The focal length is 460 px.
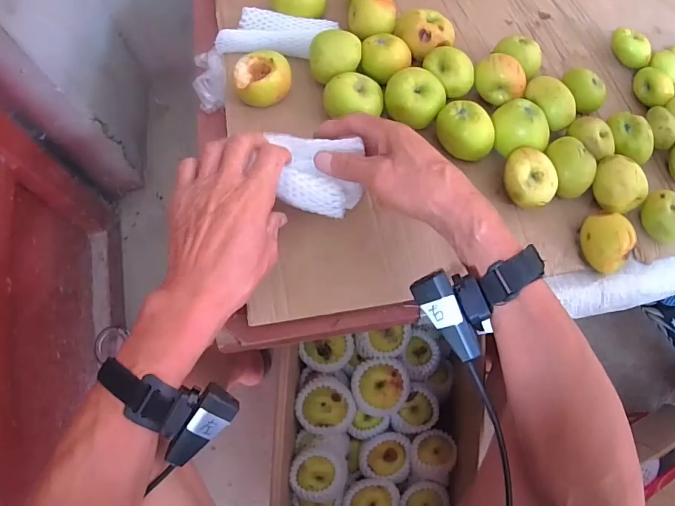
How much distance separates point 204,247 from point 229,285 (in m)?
0.032

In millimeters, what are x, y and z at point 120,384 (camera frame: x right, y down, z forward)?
(-148, 87, 275)

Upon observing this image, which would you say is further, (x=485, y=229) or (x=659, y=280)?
(x=659, y=280)

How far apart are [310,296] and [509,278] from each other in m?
0.189

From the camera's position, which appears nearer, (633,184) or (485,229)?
(485,229)

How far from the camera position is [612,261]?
40.2 cm

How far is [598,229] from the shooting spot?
39.6 centimetres

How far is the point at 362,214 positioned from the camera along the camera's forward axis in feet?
1.467

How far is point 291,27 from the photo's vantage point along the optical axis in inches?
20.44

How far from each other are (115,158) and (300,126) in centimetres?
51.2

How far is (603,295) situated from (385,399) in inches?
13.28

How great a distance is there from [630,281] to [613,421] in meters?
0.227

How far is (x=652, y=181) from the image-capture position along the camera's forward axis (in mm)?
476

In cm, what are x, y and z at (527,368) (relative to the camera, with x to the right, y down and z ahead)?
(13.7, 7.6, 29.5)

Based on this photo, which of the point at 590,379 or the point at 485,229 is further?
the point at 485,229

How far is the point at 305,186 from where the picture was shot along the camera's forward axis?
1.281 feet

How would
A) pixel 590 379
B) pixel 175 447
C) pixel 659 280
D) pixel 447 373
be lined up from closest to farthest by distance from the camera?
pixel 590 379 < pixel 175 447 < pixel 659 280 < pixel 447 373

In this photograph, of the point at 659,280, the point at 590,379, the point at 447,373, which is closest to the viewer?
the point at 590,379

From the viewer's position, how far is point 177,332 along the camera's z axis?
28.8cm

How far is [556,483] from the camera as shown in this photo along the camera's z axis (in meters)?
0.266

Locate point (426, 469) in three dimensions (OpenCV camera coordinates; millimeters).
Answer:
(138, 310, 605)

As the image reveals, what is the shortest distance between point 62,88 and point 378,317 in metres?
0.632

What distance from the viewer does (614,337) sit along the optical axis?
79.4cm
